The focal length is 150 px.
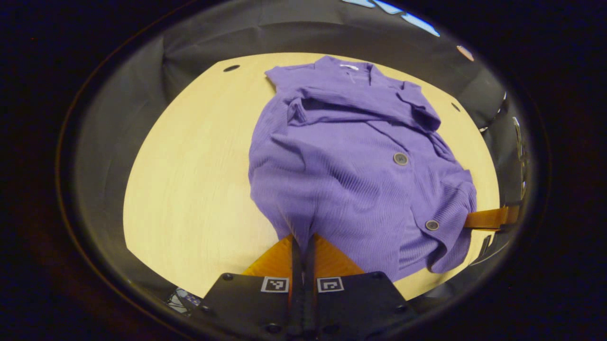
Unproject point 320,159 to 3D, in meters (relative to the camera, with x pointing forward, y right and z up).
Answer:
(0.175, 0.020, 0.017)

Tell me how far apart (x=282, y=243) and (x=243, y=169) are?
0.119 m

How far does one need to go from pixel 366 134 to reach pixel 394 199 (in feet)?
0.376

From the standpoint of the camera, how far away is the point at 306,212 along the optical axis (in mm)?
151

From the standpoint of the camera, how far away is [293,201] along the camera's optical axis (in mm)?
156

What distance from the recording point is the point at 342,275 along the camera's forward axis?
72mm

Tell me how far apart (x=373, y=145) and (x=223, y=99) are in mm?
315

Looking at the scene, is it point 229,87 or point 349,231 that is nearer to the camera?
point 349,231

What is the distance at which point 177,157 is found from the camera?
197 mm

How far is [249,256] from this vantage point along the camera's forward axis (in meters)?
0.140

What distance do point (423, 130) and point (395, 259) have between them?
24.6 centimetres

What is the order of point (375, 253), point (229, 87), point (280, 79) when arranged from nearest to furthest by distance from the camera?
1. point (375, 253)
2. point (280, 79)
3. point (229, 87)

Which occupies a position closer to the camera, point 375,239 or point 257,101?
point 375,239

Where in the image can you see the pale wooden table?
(189, 180)

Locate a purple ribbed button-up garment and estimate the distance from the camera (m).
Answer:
(351,161), 0.184 m

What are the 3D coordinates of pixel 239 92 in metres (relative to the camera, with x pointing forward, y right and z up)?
(0.269, -0.144, 0.204)

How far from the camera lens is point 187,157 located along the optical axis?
7.74 inches

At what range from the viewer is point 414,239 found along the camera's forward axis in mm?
138

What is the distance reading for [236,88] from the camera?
0.276 metres
